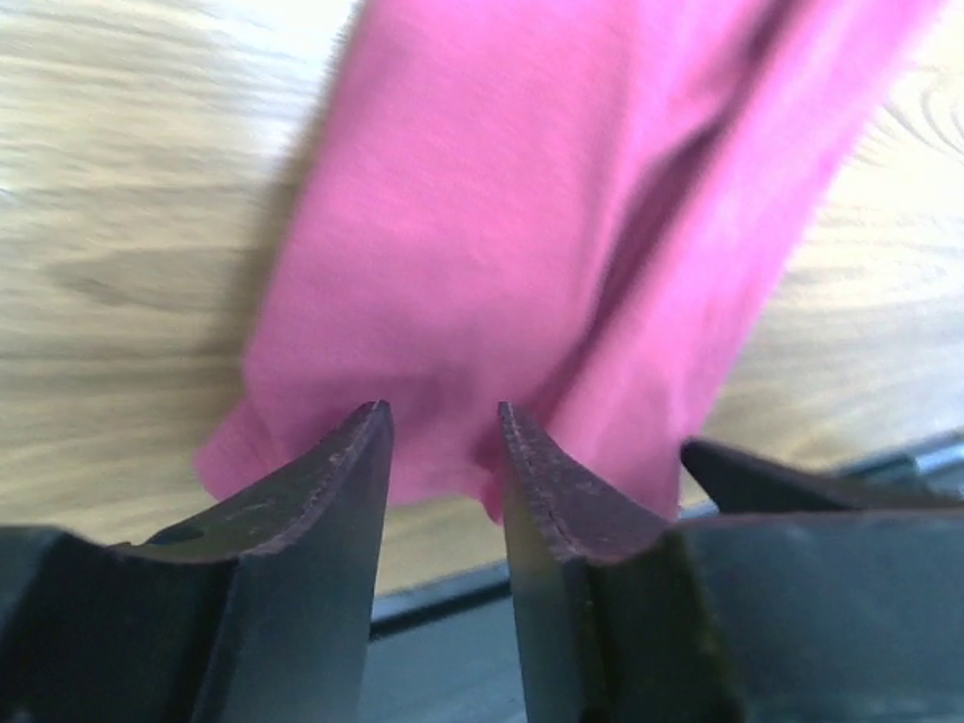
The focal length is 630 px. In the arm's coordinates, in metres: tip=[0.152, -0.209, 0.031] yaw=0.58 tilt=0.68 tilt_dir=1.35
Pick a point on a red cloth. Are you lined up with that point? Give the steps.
Red cloth: at (579, 159)
Where the gripper would land if lowered vertically: (408, 382)
Gap right in the image: about 0.052 m
Gap up in the image: about 0.053 m
Image right, in the arm's axes = (cos(yaw), sin(yaw)) = (cos(0.58), sin(0.58)) = (0.836, 0.548)
Image up, in the arm's axes = (-sin(yaw), cos(yaw)) = (-0.548, 0.836)
Move = gap right * image right + gap up * image up = 0.052 * (0.836, 0.548) + 0.053 * (-0.548, 0.836) = (0.014, 0.073) m
Target = tip + move = (0.152, -0.209) + (0.014, 0.073) = (0.166, -0.136) m
Distance to move = sqrt(0.014^2 + 0.073^2) = 0.074 m
Lined up (within 0.02 m)? 0.074 >= 0.02, so no
